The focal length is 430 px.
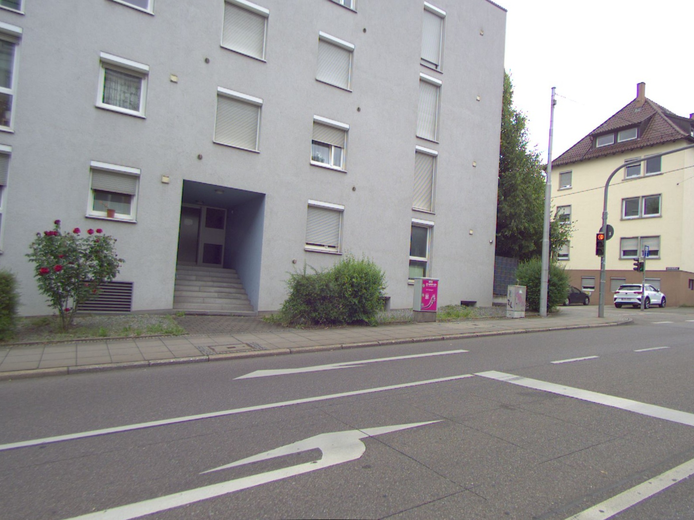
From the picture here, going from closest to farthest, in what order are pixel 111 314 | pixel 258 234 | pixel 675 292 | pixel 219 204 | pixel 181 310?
pixel 111 314
pixel 181 310
pixel 258 234
pixel 219 204
pixel 675 292

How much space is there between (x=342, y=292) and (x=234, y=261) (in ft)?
17.3

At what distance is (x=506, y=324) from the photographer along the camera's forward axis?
1247cm

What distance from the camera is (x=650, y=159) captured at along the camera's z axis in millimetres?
34928

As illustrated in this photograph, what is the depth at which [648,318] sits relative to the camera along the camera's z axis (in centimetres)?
1678

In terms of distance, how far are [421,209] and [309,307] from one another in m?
7.21

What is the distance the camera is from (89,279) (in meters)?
9.15

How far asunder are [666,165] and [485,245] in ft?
69.9

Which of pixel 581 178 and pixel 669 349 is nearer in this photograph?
pixel 669 349

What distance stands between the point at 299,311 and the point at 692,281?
3298 centimetres

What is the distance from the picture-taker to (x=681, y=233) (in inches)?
1203

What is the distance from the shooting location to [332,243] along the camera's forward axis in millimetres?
14756

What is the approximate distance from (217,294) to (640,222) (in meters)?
31.9

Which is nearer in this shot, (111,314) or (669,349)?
(669,349)

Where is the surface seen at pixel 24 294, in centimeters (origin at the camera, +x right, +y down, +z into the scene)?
(-766, 78, 985)

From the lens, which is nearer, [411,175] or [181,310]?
[181,310]

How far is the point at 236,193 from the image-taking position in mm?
13826

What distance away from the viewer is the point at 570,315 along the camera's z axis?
1556 cm

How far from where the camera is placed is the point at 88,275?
881 centimetres

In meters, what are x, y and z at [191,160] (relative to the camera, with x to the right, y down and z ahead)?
(-4.41, -2.73, 11.97)

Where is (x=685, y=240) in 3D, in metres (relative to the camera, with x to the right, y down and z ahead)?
(23.64, -1.31, 30.88)

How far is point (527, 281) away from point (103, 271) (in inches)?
581

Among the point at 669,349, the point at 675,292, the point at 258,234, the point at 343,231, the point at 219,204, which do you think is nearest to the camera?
the point at 669,349
